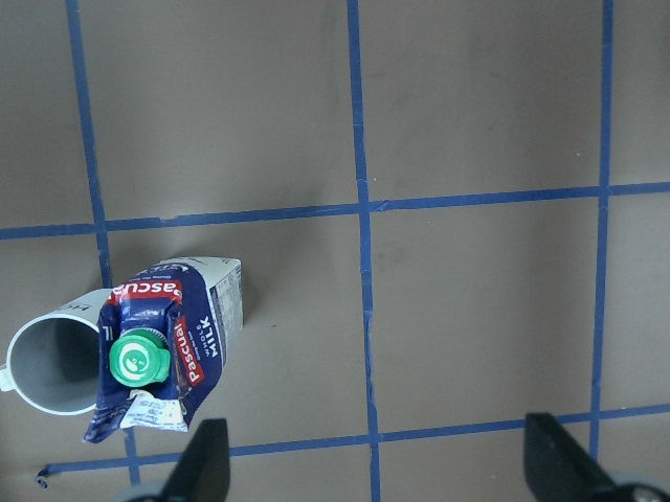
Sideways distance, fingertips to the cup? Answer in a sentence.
The left/right displacement of the cup relative to the tool tip is 0.253 m left.
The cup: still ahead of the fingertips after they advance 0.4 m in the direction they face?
no
